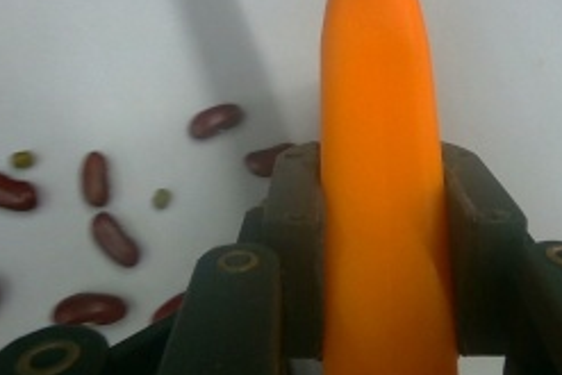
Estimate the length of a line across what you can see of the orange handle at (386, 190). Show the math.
Actual size: about 1.9 cm
Endpoints: (324, 191), (442, 190)
Size in pixels = sqrt((442 - 324)^2 + (191 - 190)^2) = 118 px
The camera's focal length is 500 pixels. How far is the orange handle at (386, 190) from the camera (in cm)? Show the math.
Depth = focal length * actual size / size in pixels = 500 * 1.9 / 118 = 8.1 cm
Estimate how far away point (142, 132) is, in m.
0.14
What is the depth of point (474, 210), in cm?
7.4
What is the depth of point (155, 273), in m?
0.13
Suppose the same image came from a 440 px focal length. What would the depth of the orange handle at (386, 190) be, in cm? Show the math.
Depth = focal length * actual size / size in pixels = 440 * 1.9 / 118 = 7.1 cm
